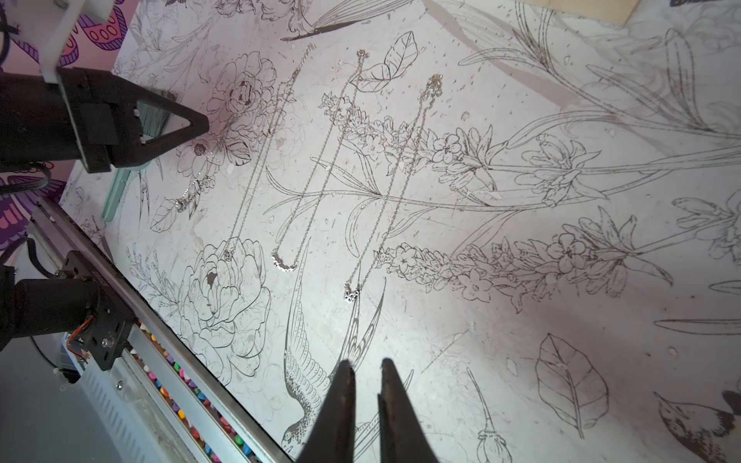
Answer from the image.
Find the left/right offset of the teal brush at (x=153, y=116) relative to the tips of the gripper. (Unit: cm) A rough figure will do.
29 centimeters left.
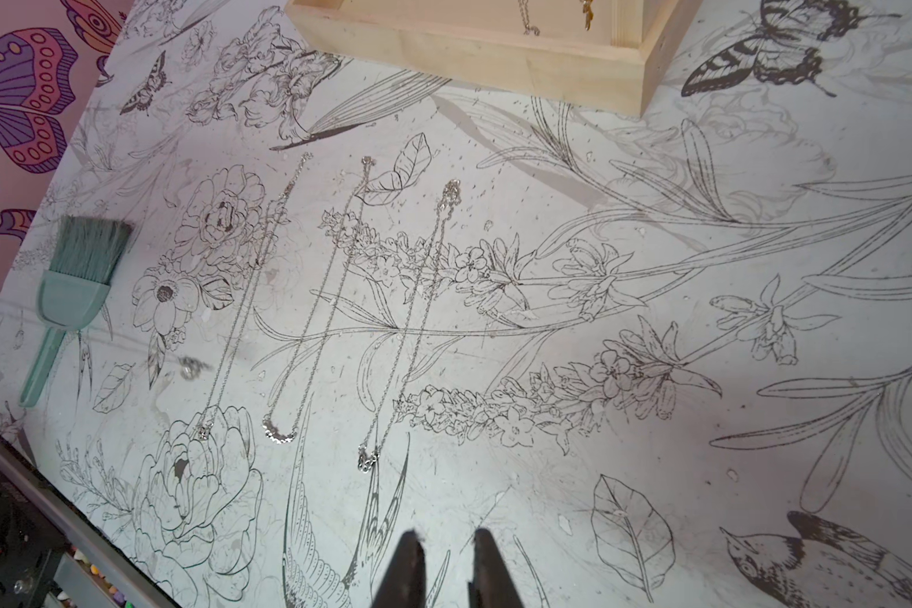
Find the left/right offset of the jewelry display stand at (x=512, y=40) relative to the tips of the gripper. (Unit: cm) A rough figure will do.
4 centimeters right.
